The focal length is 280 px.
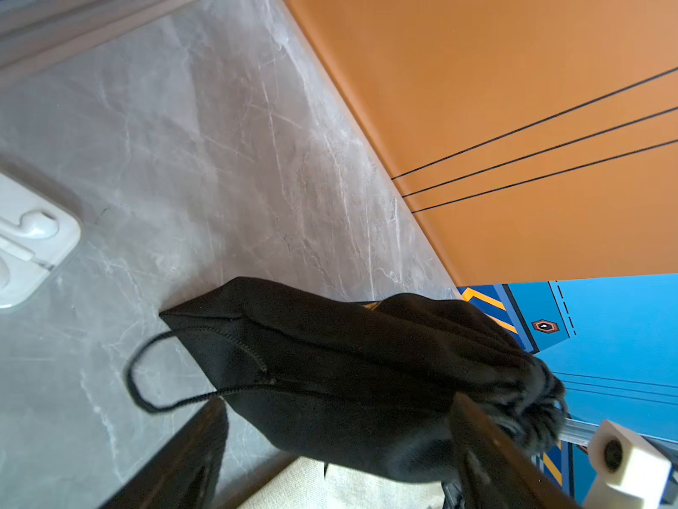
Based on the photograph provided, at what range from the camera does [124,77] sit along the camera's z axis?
20.6cm

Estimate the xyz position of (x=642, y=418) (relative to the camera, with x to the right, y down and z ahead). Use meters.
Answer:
(0.700, 0.353, 0.659)

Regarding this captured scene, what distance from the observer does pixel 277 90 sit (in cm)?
30.4

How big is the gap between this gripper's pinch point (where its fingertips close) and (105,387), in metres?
0.173

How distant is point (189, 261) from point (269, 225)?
0.079 meters

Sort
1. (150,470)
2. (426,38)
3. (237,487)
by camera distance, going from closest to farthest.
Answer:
(150,470)
(237,487)
(426,38)

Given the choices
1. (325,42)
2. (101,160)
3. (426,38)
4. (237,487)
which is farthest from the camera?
(325,42)

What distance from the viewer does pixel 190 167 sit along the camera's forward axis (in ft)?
0.760

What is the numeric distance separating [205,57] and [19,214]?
182mm

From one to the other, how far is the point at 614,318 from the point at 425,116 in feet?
1.535

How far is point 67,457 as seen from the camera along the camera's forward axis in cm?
16.6

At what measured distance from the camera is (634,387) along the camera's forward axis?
1.959ft

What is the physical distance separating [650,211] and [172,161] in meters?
0.530

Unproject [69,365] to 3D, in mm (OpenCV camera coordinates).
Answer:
(-160, 62, 171)

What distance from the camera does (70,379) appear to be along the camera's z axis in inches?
6.72

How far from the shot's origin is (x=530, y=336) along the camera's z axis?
2.037 ft

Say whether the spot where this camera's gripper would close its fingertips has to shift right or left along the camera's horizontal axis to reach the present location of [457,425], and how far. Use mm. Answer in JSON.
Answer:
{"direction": "right", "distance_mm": 37}

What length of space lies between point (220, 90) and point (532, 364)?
298mm

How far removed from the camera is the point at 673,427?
25.03 inches

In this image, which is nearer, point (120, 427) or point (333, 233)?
point (120, 427)

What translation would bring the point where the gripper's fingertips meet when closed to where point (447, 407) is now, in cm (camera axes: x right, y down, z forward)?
(4.7, 1.4, 2.9)

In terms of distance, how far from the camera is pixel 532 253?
466 mm

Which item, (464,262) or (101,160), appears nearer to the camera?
(101,160)

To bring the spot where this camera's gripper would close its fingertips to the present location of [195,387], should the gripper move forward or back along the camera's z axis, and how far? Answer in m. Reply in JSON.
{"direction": "forward", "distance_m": 0.120}

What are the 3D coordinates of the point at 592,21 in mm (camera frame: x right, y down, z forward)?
(233, -200, 257)

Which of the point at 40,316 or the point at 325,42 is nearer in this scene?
the point at 40,316

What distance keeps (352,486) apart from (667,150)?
0.476 m
